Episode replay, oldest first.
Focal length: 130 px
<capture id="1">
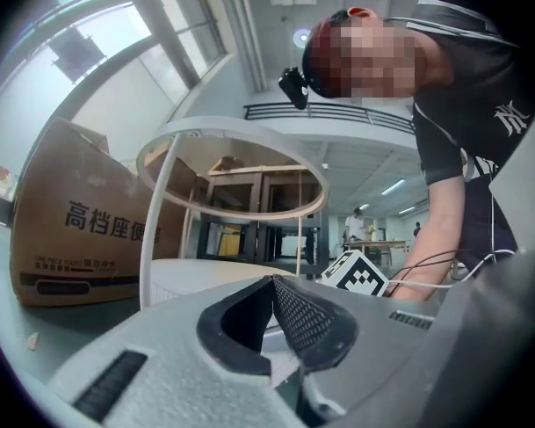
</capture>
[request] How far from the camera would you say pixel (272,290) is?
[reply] 102 mm
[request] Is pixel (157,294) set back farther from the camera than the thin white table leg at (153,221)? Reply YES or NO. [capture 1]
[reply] YES
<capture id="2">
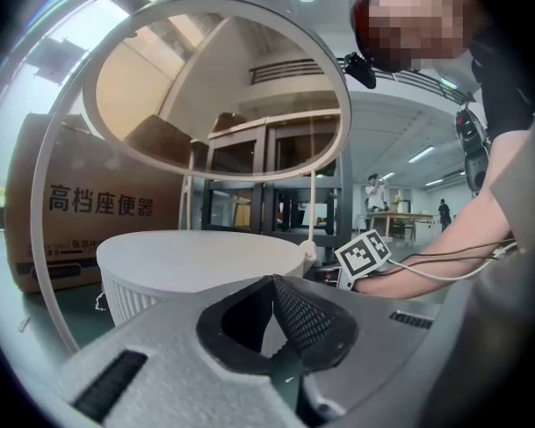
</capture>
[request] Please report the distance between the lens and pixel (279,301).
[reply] 96 mm
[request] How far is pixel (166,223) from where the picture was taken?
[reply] 542 mm
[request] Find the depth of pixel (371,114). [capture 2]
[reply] 2034 mm
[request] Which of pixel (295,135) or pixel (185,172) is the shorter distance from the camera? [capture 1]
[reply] pixel (185,172)
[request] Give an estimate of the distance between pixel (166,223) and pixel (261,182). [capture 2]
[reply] 499 mm
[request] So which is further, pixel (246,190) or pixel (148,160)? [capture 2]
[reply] pixel (246,190)
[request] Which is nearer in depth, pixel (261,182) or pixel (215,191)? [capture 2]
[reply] pixel (261,182)
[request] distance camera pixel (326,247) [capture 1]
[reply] 680 mm
